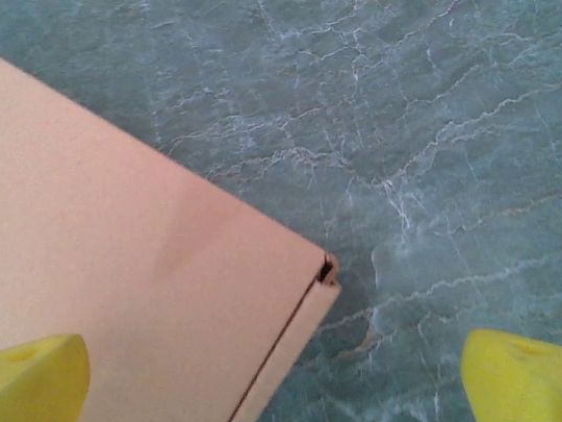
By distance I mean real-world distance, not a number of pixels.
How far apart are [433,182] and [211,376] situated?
9.5 cm

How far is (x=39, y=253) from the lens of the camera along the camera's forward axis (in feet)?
0.363

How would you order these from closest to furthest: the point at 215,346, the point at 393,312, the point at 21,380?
the point at 21,380 → the point at 215,346 → the point at 393,312

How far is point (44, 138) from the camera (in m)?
0.116

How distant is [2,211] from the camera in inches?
4.49

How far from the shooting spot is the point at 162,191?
0.357 ft

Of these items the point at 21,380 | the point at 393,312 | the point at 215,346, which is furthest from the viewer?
the point at 393,312

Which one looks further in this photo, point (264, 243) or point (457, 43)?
point (457, 43)

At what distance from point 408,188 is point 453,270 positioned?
3.1 centimetres

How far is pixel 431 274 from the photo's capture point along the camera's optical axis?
5.40 inches

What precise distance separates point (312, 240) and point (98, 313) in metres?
0.072

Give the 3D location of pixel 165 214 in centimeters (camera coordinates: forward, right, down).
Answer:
(10.8, -3.1, 0.1)

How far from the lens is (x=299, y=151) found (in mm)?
148

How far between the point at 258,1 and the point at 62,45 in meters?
0.085

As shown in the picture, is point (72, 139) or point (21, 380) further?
point (72, 139)

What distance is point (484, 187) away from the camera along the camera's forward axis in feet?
0.456

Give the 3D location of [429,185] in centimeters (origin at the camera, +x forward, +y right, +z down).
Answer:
(14.1, 5.1, -0.9)

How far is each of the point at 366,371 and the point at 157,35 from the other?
0.149 m

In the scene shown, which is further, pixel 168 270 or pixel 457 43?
pixel 457 43

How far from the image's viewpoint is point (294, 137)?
0.490 feet

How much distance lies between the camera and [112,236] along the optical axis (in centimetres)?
10.9

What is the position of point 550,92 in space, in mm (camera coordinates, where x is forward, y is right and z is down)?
(141, 93, -41)

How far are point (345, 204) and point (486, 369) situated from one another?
7.0cm
